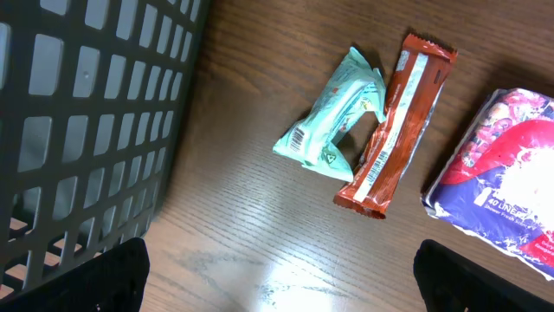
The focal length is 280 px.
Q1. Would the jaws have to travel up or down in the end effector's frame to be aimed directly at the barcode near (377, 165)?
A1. In the gripper's frame, pointing straight at the barcode near (377, 165) requires the gripper to move down.

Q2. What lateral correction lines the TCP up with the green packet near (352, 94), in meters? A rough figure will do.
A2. Roughly 0.06 meters to the right for the green packet near (352, 94).

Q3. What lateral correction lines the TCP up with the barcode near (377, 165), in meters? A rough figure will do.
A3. Roughly 0.09 meters to the right for the barcode near (377, 165).

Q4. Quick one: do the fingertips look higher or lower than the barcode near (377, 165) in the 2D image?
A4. The fingertips are lower in the 2D image.

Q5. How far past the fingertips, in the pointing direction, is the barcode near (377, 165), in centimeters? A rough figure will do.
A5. Around 16 centimeters forward.

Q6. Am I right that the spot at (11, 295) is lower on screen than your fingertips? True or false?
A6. True.

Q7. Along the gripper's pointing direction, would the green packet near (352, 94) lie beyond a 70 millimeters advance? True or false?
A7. true

